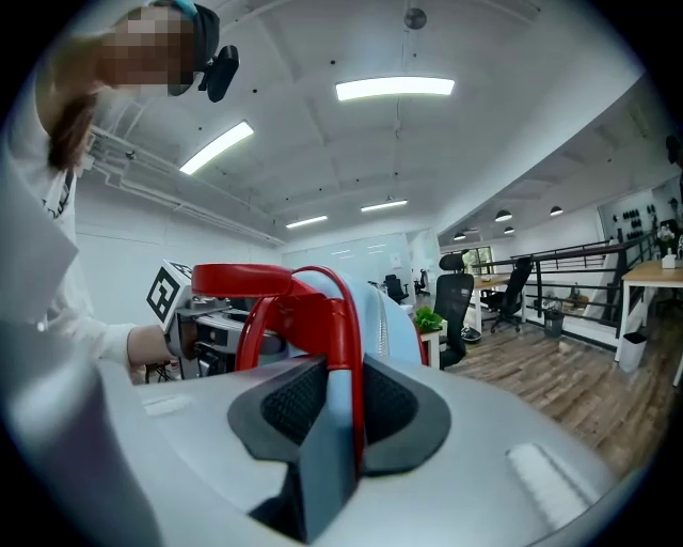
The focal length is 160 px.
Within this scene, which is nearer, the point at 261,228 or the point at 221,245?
the point at 221,245

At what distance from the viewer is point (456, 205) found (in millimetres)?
3364

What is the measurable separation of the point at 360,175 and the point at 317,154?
1.40 meters

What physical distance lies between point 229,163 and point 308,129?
174.9cm

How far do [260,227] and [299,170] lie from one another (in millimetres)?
2156

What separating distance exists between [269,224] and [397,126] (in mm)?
4452

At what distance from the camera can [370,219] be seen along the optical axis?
509.9 centimetres

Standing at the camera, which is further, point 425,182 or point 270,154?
point 425,182

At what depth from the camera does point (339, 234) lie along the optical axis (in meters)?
5.29

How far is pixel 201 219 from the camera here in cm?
263.3

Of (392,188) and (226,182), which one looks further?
(392,188)

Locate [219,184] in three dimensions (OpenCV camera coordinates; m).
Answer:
(-2.886, -2.102, 2.976)

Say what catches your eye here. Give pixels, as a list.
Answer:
- bag (378,310)
- red handle (240,279)

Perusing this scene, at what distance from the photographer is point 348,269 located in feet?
17.07

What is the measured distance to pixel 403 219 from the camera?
491.1 centimetres

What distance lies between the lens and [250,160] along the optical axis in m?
2.62

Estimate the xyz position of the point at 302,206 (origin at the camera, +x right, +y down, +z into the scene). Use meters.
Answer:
(-1.227, -2.090, 4.770)

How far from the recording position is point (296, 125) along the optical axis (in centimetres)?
208.4
